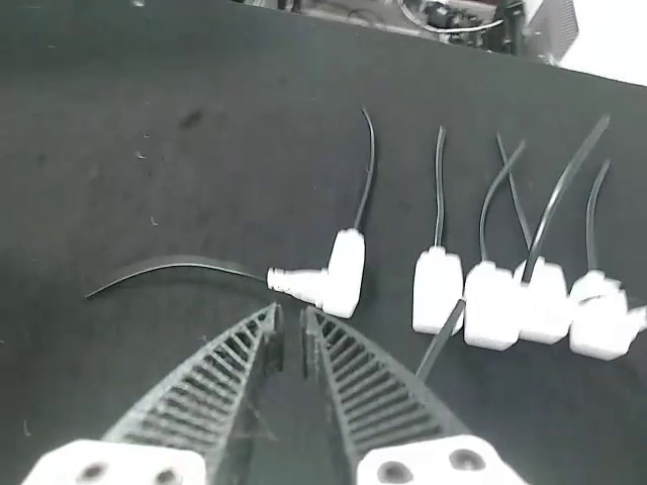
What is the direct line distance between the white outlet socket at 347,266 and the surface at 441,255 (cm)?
Roughly 7.5 centimetres
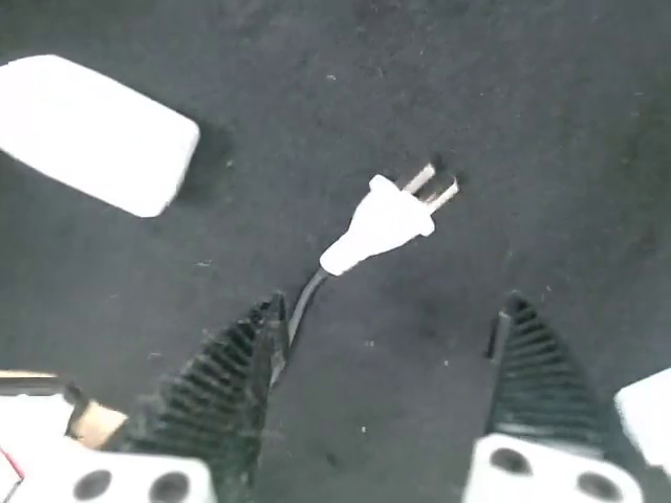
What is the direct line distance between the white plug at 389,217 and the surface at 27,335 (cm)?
Roughly 14.6 centimetres
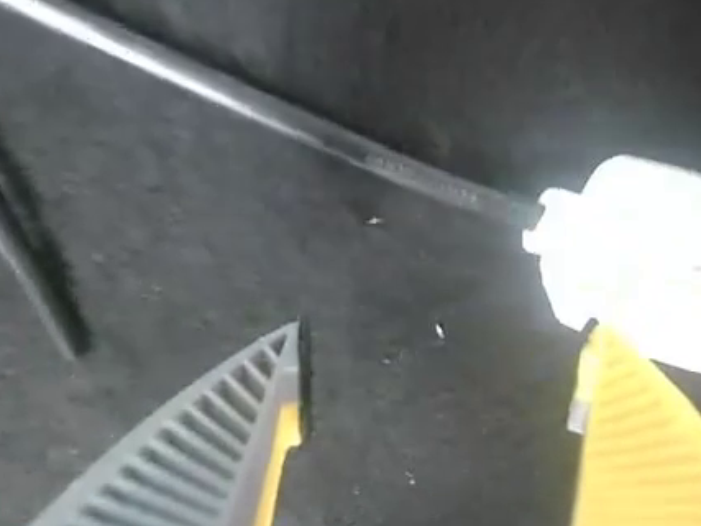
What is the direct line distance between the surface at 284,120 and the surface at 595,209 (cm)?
Roughly 5.6 centimetres
